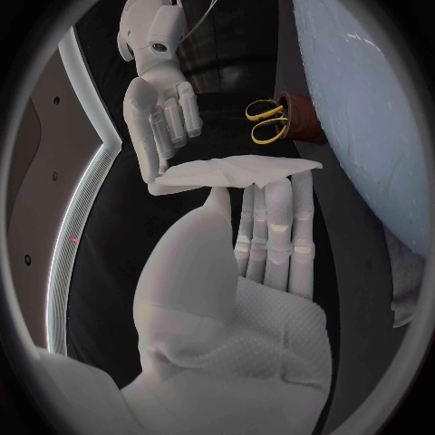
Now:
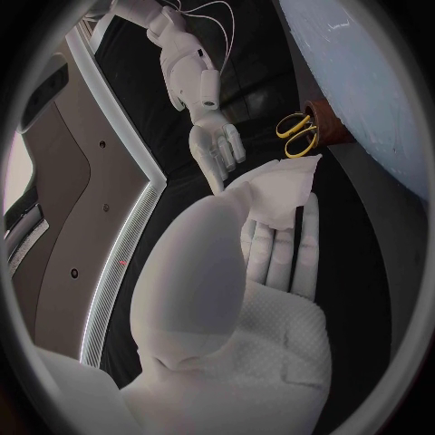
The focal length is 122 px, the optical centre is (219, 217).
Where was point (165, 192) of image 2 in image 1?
[119, 157]
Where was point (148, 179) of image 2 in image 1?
[101, 142]
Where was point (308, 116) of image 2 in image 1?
[281, 106]
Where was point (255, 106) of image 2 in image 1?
[228, 80]
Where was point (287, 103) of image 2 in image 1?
[261, 87]
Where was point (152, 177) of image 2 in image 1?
[106, 139]
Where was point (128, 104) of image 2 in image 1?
[90, 53]
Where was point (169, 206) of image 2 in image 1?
[123, 172]
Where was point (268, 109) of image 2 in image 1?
[241, 87]
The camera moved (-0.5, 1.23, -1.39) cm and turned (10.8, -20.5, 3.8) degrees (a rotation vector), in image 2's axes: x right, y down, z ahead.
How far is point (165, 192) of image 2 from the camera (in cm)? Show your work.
Same point in image 1: (119, 157)
Lens distortion: too large to triangulate
Estimated depth: about 143.6 cm
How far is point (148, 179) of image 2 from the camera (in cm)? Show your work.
Same point in image 1: (101, 142)
Lens distortion: too large to triangulate
Estimated depth: about 130.5 cm
